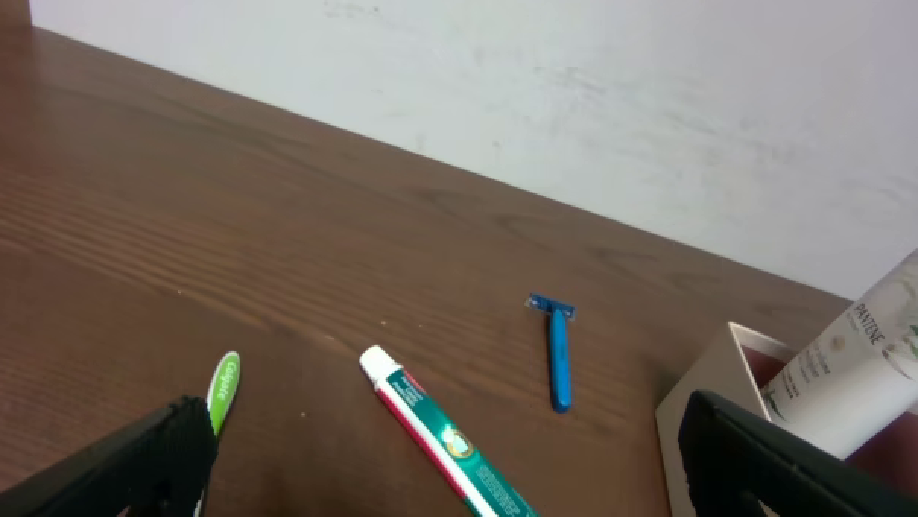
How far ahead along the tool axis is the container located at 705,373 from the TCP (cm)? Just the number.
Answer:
17
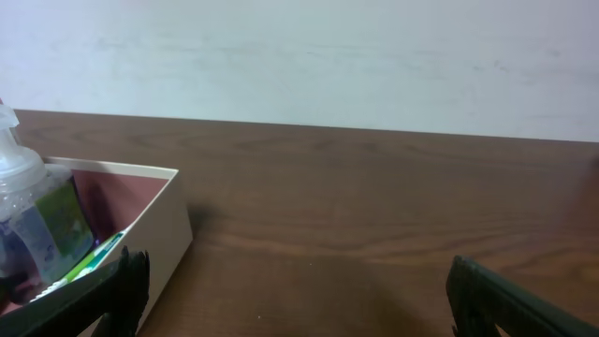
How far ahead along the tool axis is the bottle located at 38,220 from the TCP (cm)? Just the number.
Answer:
13
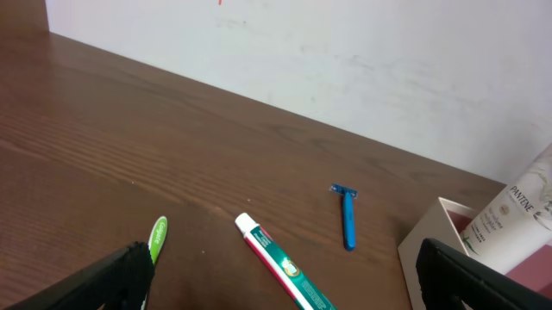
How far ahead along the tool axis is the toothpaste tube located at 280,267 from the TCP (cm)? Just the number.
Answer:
12
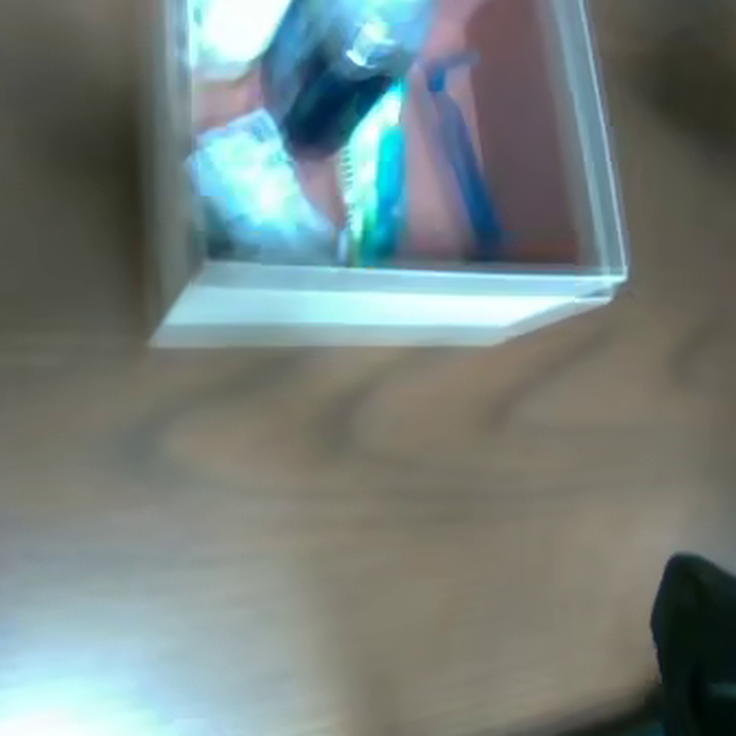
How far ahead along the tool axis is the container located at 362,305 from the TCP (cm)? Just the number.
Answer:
20
